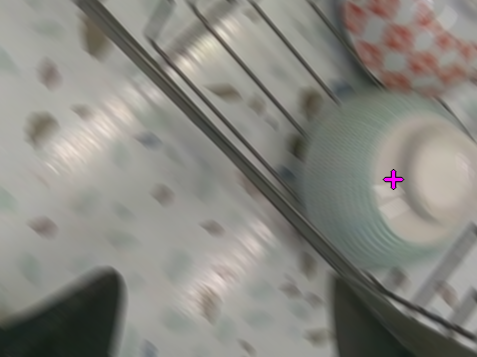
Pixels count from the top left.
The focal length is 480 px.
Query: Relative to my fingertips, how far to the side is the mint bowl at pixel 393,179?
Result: My estimate is 8.1 centimeters to the right.
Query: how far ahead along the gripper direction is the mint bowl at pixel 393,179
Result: 9.2 centimeters along the approach axis.
